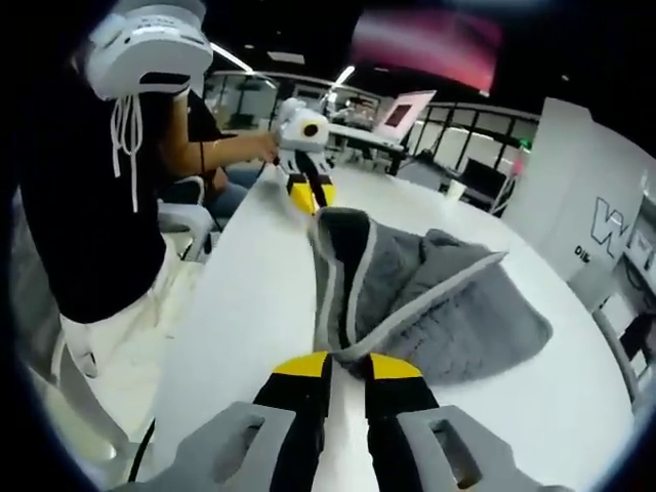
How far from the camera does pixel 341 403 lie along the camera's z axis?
0.398ft

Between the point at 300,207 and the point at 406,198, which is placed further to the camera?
the point at 406,198

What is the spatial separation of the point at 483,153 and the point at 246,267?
4.50 metres

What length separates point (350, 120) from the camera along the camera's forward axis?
3737 mm

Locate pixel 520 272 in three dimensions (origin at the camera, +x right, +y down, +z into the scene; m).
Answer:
(0.471, 0.043, 0.424)

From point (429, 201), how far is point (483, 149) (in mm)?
3925

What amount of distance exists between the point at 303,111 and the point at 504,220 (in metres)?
2.88

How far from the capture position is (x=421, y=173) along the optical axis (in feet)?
7.42

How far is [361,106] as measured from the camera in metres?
5.26

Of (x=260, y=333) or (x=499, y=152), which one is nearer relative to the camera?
(x=260, y=333)

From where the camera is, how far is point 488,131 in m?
2.92

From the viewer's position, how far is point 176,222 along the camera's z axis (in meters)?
0.37

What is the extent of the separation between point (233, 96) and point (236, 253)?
19.968 feet

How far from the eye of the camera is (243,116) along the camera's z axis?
428.5cm

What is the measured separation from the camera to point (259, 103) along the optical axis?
421.8 cm

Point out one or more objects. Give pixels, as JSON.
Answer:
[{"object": "person", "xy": [96, 206]}]

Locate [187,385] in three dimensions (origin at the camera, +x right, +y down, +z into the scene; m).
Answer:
(-0.098, 0.084, 0.095)

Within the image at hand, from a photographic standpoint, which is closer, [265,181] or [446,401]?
[446,401]
